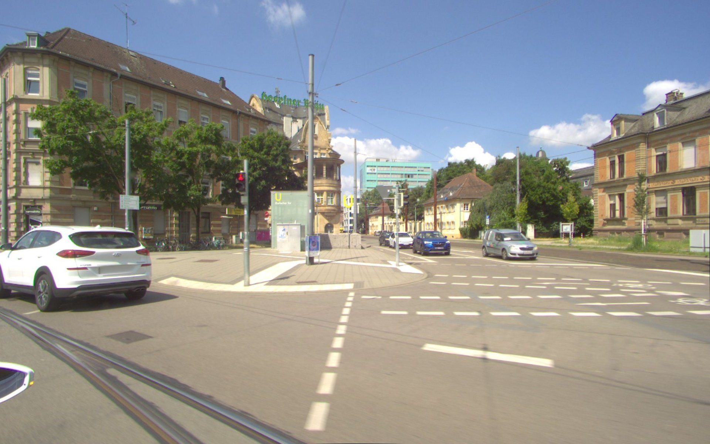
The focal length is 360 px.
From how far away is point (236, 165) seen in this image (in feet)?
116

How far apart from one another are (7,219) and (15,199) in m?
2.26

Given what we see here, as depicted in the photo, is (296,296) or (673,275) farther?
(673,275)

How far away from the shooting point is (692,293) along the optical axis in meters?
8.50

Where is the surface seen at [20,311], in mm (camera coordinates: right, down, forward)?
(-6579, 1562, 7128)

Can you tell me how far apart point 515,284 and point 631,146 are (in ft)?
126

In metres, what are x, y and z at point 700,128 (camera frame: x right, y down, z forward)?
(31.02, -8.67, 32.59)

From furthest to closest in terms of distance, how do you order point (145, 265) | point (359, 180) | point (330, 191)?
point (330, 191) → point (359, 180) → point (145, 265)

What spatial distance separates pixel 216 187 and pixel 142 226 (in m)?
9.35

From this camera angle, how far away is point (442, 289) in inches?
396

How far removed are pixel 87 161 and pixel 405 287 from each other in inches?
1040

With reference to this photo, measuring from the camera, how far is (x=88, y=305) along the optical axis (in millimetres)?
7754

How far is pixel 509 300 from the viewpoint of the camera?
8159 mm

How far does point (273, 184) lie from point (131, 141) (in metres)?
18.1

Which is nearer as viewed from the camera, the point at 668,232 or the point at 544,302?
the point at 544,302

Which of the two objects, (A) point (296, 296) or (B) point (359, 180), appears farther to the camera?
(B) point (359, 180)

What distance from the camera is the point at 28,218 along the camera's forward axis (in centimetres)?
2950

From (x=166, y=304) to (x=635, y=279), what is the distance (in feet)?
42.7

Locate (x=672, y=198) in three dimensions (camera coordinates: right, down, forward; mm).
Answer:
(30642, -2838, 35103)

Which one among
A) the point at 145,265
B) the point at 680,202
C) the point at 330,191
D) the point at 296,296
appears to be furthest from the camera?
the point at 330,191

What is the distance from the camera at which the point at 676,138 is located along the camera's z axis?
34691 millimetres

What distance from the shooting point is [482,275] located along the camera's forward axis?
1317 cm

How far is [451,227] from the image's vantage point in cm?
7073
